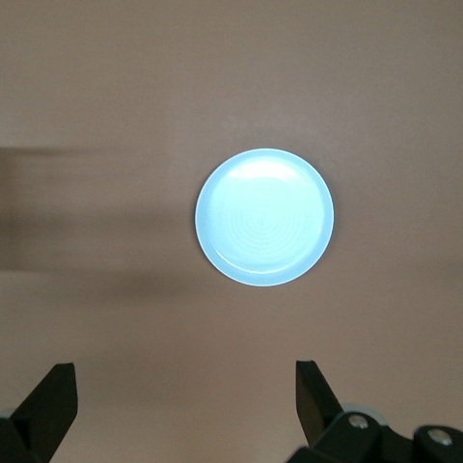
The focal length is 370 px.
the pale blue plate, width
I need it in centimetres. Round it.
19 centimeters.

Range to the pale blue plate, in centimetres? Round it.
51 centimeters.

